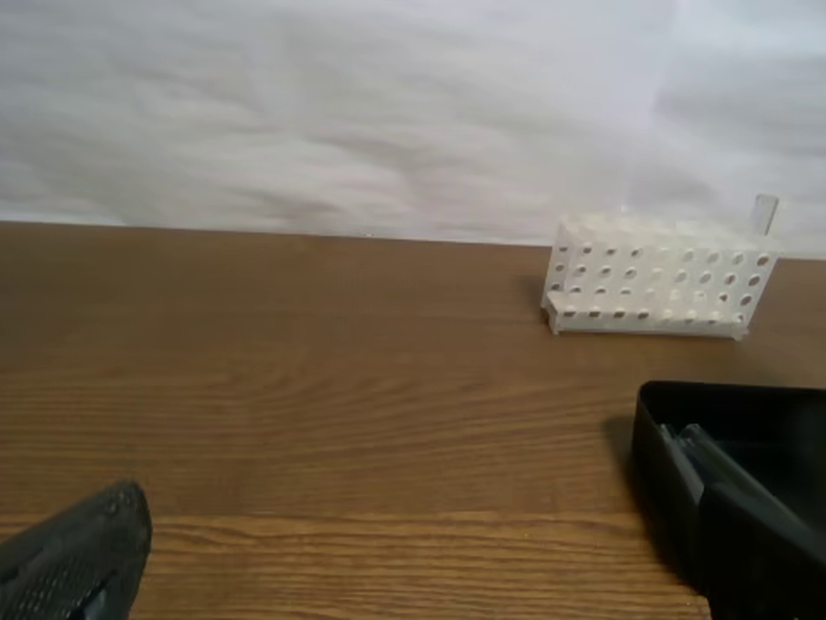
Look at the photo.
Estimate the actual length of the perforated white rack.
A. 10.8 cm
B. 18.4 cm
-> B
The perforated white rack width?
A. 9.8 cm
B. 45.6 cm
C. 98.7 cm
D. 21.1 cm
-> A
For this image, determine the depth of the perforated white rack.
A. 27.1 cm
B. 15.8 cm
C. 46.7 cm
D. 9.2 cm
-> C
